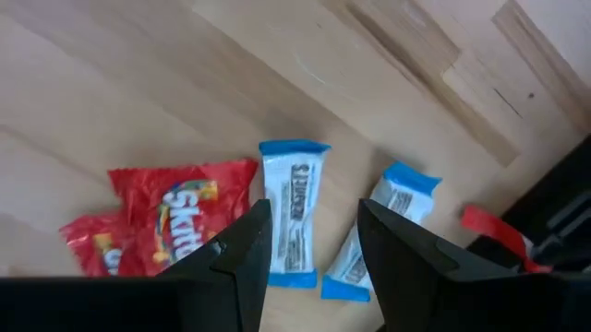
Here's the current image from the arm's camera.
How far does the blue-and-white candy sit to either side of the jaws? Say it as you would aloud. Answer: twelve millimetres left
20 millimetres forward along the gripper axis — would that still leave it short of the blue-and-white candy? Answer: yes
